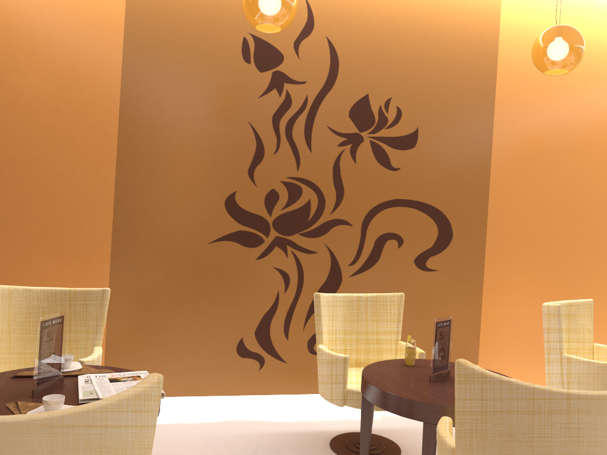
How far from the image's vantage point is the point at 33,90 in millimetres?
3717

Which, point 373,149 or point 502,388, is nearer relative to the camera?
point 502,388

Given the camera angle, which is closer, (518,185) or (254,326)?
(254,326)

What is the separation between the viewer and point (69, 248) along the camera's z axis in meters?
3.80

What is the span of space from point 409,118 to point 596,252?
7.29 feet

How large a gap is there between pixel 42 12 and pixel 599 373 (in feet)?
15.0

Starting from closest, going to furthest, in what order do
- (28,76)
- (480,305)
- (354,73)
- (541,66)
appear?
(541,66)
(28,76)
(354,73)
(480,305)

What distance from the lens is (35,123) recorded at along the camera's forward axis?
372 cm

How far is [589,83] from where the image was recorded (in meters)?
4.83

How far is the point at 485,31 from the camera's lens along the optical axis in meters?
4.56

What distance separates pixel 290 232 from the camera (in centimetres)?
419

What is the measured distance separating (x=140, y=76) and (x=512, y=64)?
10.3 ft

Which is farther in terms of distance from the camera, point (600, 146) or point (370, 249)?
point (600, 146)

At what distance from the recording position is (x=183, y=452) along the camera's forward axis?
3281 mm

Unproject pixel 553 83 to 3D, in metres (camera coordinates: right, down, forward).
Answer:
(2.25, -1.30, 4.74)

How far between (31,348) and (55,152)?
4.59 feet

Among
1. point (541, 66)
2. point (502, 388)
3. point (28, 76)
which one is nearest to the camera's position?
point (502, 388)

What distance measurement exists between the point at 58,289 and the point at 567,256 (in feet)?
13.9

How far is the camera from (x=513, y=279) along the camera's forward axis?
4682mm

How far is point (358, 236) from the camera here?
4.32 metres

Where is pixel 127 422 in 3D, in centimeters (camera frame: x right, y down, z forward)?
(-46, 51, 139)

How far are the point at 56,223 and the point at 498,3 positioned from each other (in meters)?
4.06

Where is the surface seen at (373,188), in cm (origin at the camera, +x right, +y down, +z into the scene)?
(58, -32, 435)
